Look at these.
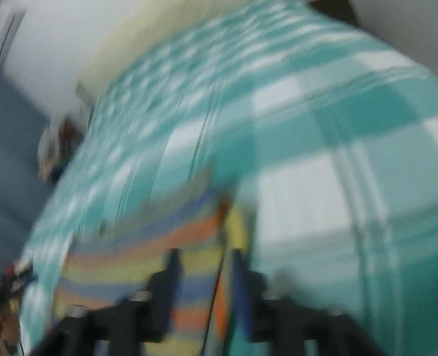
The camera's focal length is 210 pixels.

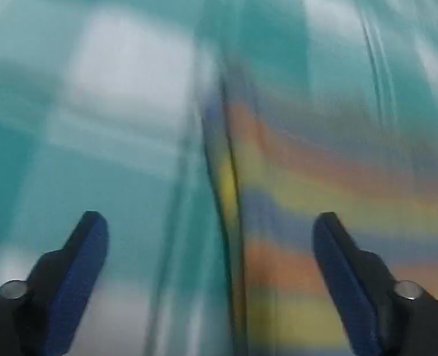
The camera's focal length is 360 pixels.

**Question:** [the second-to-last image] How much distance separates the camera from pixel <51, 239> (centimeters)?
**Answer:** 55.3 centimeters

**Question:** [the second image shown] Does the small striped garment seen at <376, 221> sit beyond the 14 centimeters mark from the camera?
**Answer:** Yep

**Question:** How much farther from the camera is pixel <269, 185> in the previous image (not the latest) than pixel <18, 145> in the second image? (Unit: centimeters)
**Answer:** 2.7 centimeters

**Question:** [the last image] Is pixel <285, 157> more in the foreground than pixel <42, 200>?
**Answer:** Nope

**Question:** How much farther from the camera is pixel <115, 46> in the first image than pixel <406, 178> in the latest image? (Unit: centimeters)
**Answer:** 94.8 centimeters

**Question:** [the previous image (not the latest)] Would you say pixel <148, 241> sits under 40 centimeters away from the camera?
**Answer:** Yep

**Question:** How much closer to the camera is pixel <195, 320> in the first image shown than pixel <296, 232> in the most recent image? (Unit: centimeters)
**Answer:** 6.0 centimeters

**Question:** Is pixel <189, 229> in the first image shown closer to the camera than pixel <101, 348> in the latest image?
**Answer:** Nope

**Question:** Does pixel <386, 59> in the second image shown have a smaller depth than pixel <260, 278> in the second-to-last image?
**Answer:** Nope

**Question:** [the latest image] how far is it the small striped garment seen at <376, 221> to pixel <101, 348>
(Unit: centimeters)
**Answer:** 18.7 centimeters

